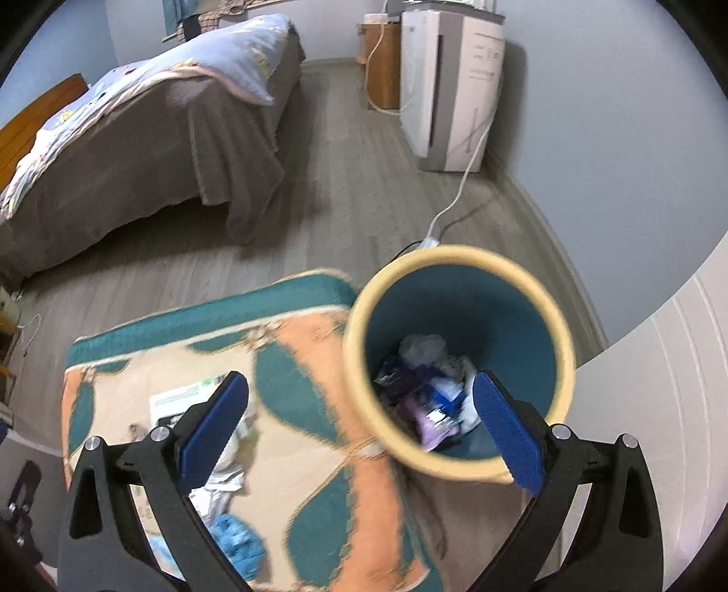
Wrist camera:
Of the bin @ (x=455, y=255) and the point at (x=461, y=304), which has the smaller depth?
the bin @ (x=455, y=255)

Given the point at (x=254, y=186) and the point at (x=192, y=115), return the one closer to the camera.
the point at (x=192, y=115)

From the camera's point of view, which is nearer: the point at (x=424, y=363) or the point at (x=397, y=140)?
the point at (x=424, y=363)

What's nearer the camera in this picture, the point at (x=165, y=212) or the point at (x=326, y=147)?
the point at (x=165, y=212)

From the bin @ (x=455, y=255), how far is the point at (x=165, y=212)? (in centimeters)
102.3 cm

